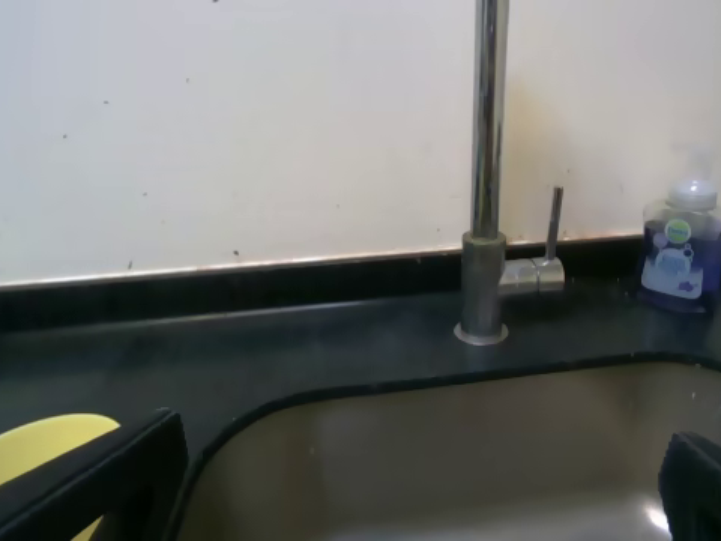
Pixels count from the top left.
Would the yellow cup need a longer hook than the faucet to pull it in to the camera?

no

Moving straight at a fixed speed, which of the soap bottle seen at <690, 226> or the yellow cup would take the camera fewer seconds to touch?

the yellow cup

If this photo were flipped vertically, top to bottom, would the yellow cup be on the left or right side of the soap bottle seen at <690, 226>?

left

In the camera's view, shifting the gripper which way, left or right, would widen the sideways gap to the faucet?

left

Would shifting the yellow cup to the left, in the camera's view, reduce its clearance from the faucet?

no

Which half of the photo could be discarded by mistake without losing the soap bottle seen at <690, 226>, left or right?

left

